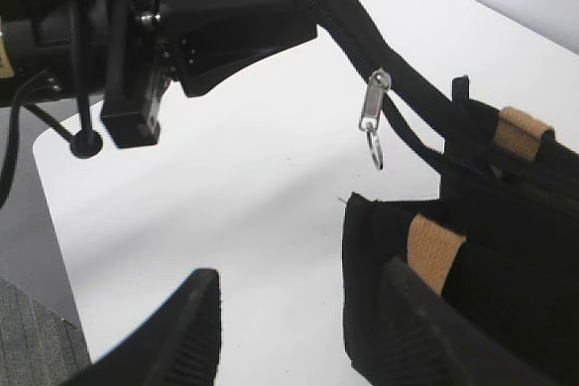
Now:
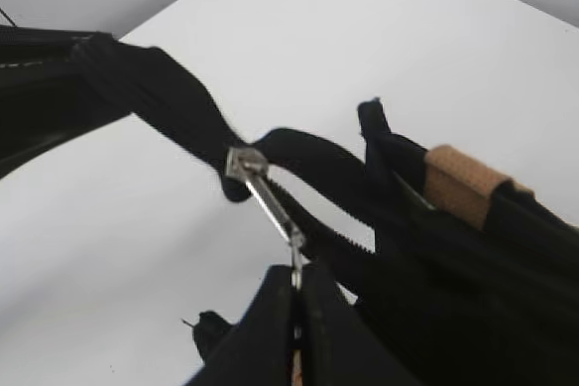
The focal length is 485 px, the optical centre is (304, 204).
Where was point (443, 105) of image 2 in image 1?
hidden
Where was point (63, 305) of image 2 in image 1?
[171, 242]
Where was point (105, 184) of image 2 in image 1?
[207, 155]
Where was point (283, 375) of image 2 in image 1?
on the gripper
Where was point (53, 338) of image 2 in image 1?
[162, 265]
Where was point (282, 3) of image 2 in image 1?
hidden
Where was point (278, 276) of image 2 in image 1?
on the gripper
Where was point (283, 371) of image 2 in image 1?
on the gripper
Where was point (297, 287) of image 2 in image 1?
on the gripper
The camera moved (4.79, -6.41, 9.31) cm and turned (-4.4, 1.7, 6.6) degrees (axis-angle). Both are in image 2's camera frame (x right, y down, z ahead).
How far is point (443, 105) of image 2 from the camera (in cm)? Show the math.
Same point in image 1: hidden, so can't triangulate
Depth by eye ≈ 38.3 cm
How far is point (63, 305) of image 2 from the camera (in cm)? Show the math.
Same point in image 1: (171, 242)
Lens distortion: small
Corrected for the turn = (171, 242) rotated by (4.4, -1.7, -6.6) degrees = (159, 221)
Shift in x = 159 - 63 = 96 px
Pixels from centre = 159 - 304 = -145 px
Depth = (focal length * move right - pixels from centre * move ahead) / shift = (485 * 4.79 - (-145) * 9.31) / 96 = (2323.15 - (-1349.95)) / 96 = 3673.1 / 96 = 38.3 cm
